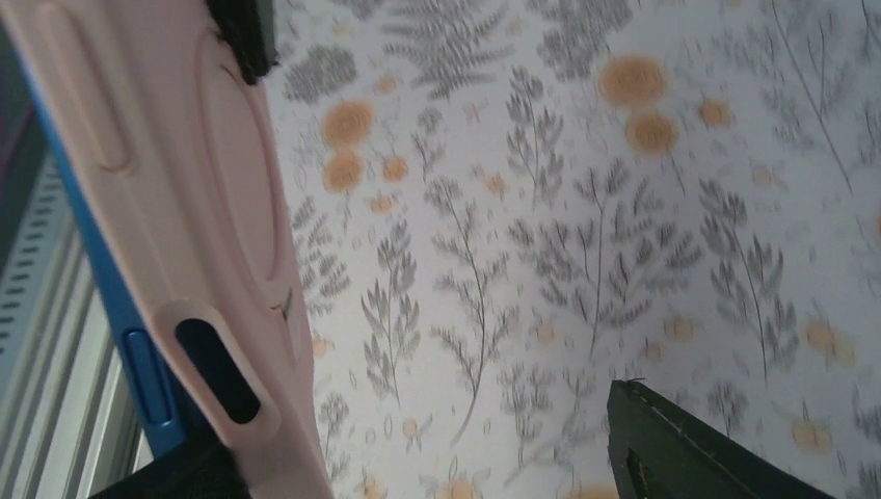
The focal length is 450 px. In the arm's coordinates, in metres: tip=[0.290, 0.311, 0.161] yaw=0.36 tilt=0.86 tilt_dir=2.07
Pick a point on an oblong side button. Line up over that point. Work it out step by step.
Oblong side button: pixel (72, 56)
Where the gripper would land: (501, 430)
Offset right in the picture ≈ -0.029 m
Offset up in the picture ≈ 0.032 m
Picture right, in the arm's axes = (cos(yaw), sin(yaw)) = (cos(0.36), sin(0.36)) = (0.936, 0.352)
Picture up, in the arm's axes = (-sin(yaw), cos(yaw)) = (-0.352, 0.936)
Move = offset right × picture right + offset up × picture up = -0.029 × (0.936, 0.352) + 0.032 × (-0.352, 0.936) = (-0.038, 0.020) m
Goal = tip + move = (0.290, 0.311) + (-0.038, 0.020) = (0.252, 0.331) m
Length of the move = √((-0.038)² + 0.020²) = 0.043 m
Lined up to begin with (within 0.02 m)? 0.043 ≥ 0.02, so no
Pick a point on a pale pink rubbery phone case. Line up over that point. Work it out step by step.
Pale pink rubbery phone case: pixel (160, 116)
Where the gripper would land: (501, 430)
Offset right in the picture ≈ -0.025 m
Offset up in the picture ≈ 0.030 m
Picture right, in the arm's axes = (cos(yaw), sin(yaw)) = (cos(0.36), sin(0.36)) = (0.936, 0.352)
Picture up, in the arm's axes = (-sin(yaw), cos(yaw)) = (-0.352, 0.936)
Move = offset right × picture right + offset up × picture up = -0.025 × (0.936, 0.352) + 0.030 × (-0.352, 0.936) = (-0.034, 0.019) m
Goal = tip + move = (0.290, 0.311) + (-0.034, 0.019) = (0.256, 0.330) m
Length of the move = √((-0.034)² + 0.019²) = 0.039 m
Lined up to begin with (within 0.02 m)? 0.039 ≥ 0.02, so no
